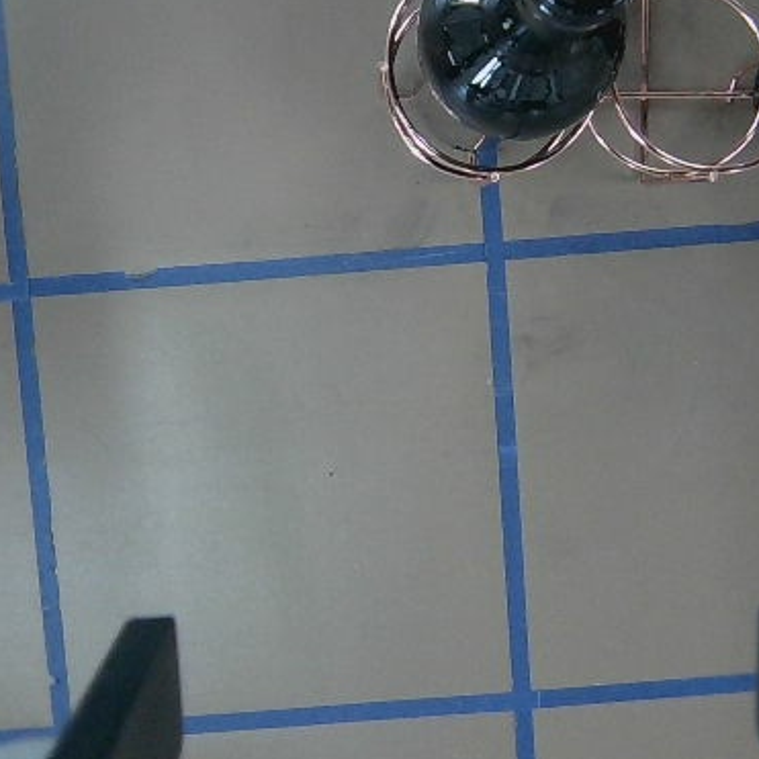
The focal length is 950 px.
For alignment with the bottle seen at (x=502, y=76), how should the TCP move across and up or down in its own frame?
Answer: To center the bottle seen at (x=502, y=76) on the tool axis, the gripper moves 2.4cm to the right and 11.2cm up.
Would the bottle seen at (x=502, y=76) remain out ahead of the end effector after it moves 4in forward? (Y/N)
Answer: Y
